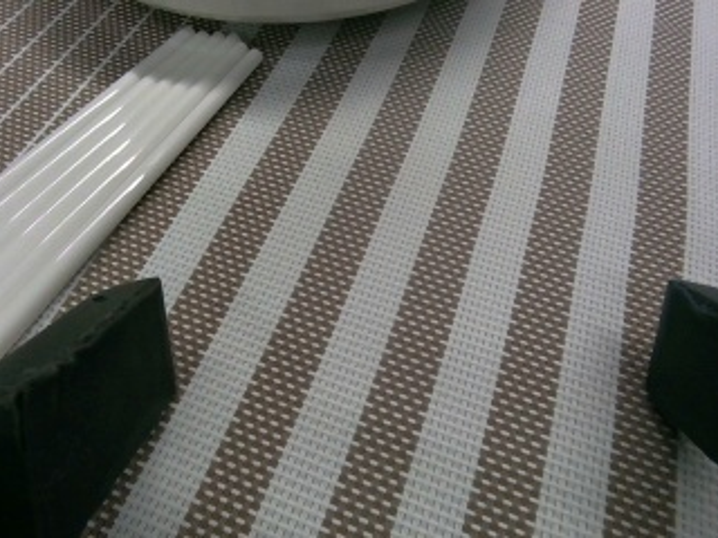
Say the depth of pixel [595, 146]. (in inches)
around 5in
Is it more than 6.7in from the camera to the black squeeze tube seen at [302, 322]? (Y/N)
not visible
